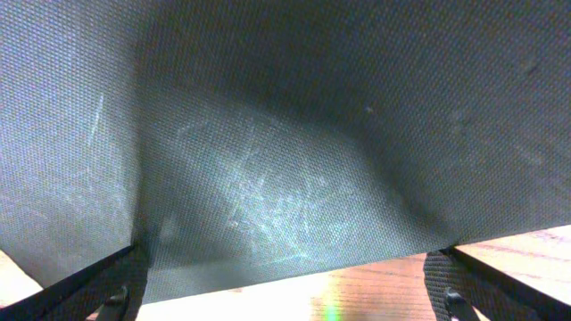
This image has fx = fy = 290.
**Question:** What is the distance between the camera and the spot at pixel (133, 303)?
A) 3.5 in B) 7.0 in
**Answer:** A

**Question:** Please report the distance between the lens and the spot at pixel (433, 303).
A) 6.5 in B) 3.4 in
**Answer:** B

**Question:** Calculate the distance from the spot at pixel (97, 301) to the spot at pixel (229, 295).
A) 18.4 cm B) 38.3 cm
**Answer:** A

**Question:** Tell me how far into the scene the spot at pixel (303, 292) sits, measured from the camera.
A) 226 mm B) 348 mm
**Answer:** A

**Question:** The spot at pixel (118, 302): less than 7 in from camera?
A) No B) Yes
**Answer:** B

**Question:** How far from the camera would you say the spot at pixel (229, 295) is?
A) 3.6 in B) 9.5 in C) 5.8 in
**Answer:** B

